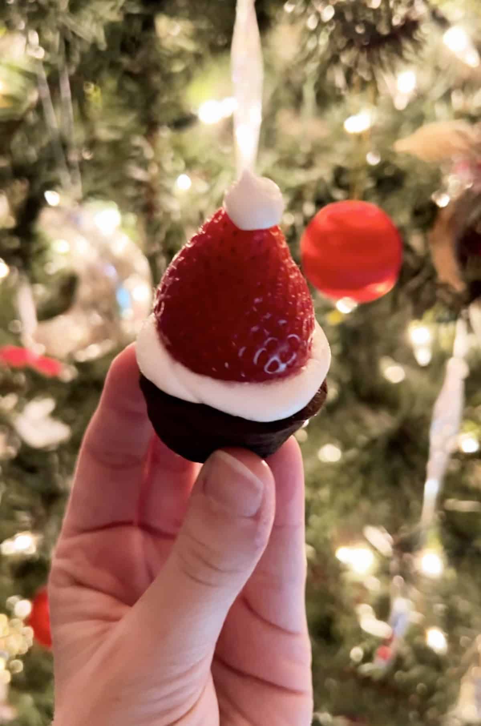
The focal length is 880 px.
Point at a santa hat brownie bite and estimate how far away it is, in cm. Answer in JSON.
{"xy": [232, 334], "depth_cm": 18.2}
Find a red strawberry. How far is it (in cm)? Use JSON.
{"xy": [235, 305], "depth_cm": 18.1}
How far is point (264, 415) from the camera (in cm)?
18.6
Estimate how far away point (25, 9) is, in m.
0.23
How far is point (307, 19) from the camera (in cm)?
24.1
